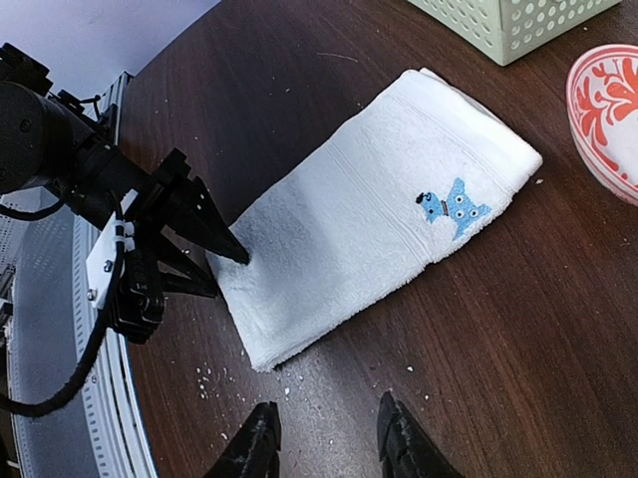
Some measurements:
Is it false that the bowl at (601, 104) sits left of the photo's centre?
yes
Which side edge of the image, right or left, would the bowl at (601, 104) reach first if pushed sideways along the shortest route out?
right
